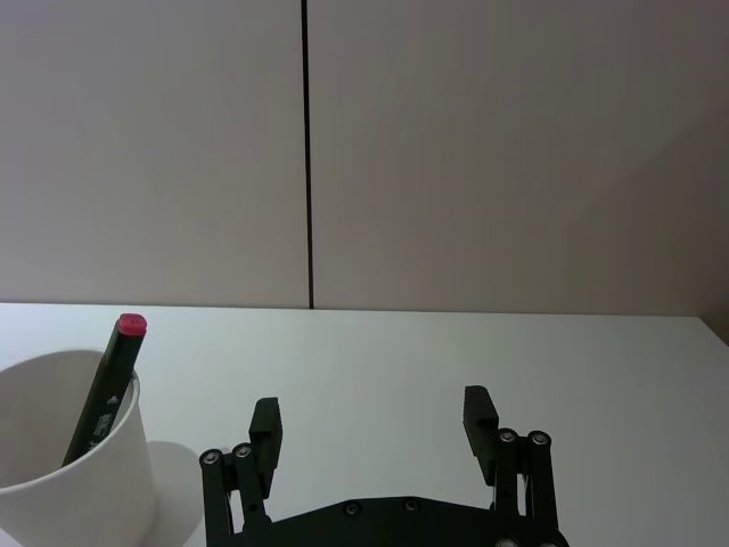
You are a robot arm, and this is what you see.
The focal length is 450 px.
1. Work out which of point (224,486) and point (537,137) is closer to the camera.
point (224,486)
2. Looking at this photo, what's the depth of point (367,431)? Roughly is fine.
14 inches
3. Give the depth of point (171,302) relative to the camera. Roughly is fine.
19 inches
4. So is point (114,358) further from the camera than 4 inches, would you say?
yes
5. What distance is point (194,182) from the camera at? Roughly is fine.
16 inches
6. Tell me how far into the scene point (400,179) sits, measured from the camera. Roughly is fine.
16 inches
